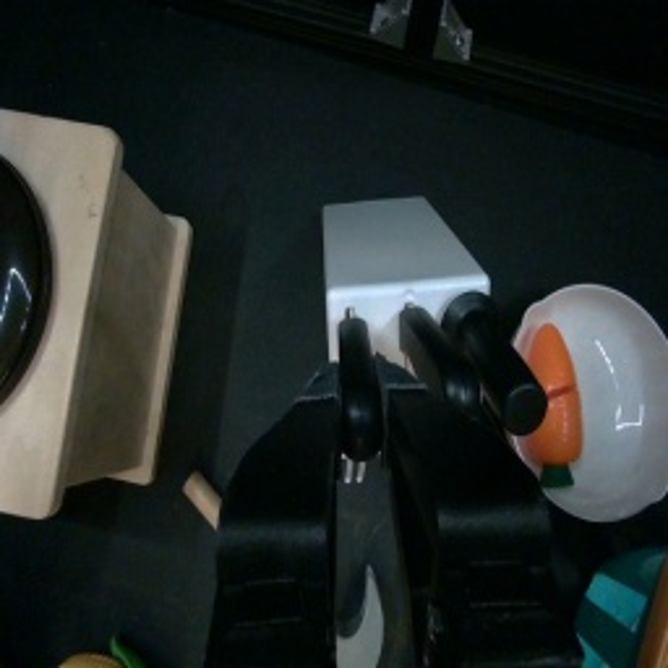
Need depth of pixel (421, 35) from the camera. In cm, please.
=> 29.6 cm
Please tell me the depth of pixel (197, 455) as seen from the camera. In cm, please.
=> 30.3 cm
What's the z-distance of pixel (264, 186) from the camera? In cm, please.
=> 32.0 cm
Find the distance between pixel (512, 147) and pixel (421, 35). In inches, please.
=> 3.7 in
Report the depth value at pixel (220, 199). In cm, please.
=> 32.0 cm
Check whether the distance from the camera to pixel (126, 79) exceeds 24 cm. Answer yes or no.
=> yes
